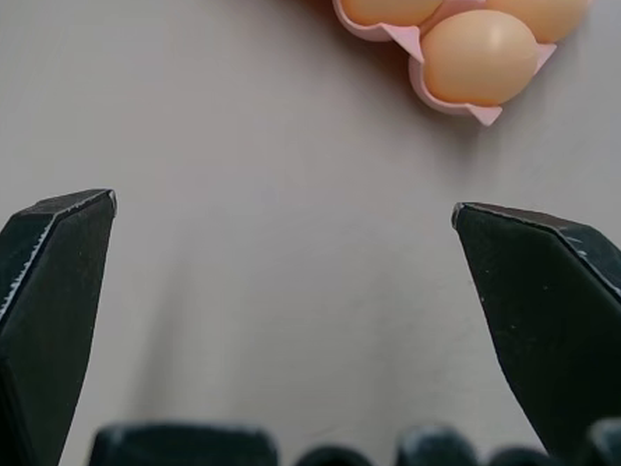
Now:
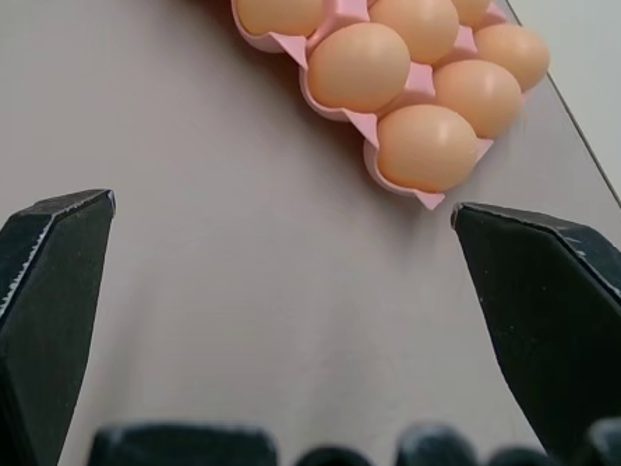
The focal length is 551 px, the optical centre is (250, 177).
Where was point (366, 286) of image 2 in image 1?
[421, 212]
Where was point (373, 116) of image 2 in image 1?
[415, 29]
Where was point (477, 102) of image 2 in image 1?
[535, 2]
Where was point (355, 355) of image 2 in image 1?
[412, 283]
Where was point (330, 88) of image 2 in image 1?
[365, 4]
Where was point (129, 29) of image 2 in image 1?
out of view
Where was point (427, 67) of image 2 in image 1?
out of view
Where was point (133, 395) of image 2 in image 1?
[181, 334]
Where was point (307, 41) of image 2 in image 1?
out of view
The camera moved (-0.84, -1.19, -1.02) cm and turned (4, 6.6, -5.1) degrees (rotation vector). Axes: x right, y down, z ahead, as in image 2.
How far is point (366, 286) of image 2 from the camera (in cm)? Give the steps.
Same point in image 1: (421, 212)
Lens distortion: small
Corrected for the turn = (421, 212) rotated by (-4, -6.6, 5.1) degrees = (349, 261)
Shift in y = 261 - 286 = -25 px
Pixels from centre = 261 - 177 = 84 px
Depth = (focal length * move down - pixels from centre * move ahead) / shift = (551 * (-1.19) - 84 * (-1.02)) / (-25) = (-655.69 - (-85.68)) / (-25) = -570.01 / (-25) = 22.8 cm
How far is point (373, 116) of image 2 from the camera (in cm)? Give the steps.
Same point in image 1: (415, 29)
Lens distortion: small
Corrected for the turn = (415, 29) rotated by (-4, -6.6, 5.1) degrees = (356, 85)
Shift in y = 85 - 116 = -31 px
Pixels from centre = 85 - 177 = -92 px
Depth = (focal length * move down - pixels from centre * move ahead) / shift = (551 * (-1.19) - (-92) * (-1.02)) / (-31) = (-655.69 - 93.84) / (-31) = -749.53 / (-31) = 24.2 cm
